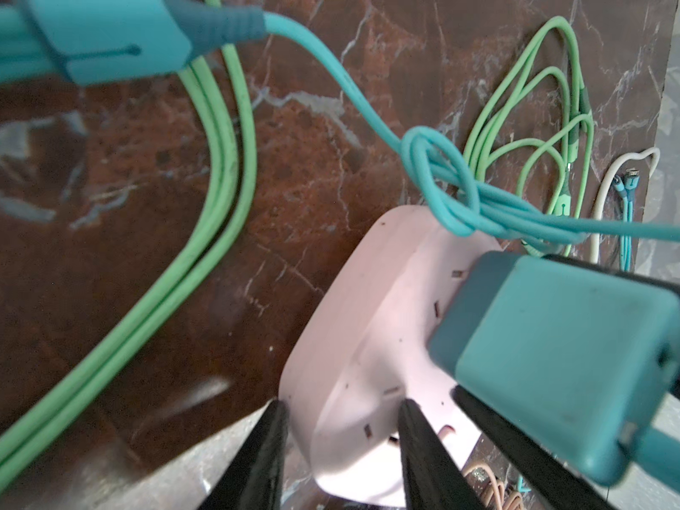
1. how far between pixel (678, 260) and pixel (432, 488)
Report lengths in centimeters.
That's roughly 56.9 cm.
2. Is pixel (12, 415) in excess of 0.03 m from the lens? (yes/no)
Yes
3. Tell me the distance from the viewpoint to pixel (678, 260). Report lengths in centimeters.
Maybe 39.7 cm.
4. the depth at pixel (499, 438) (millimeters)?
Pixel (499, 438) sits about 74 mm away.
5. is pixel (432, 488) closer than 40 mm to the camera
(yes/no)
No
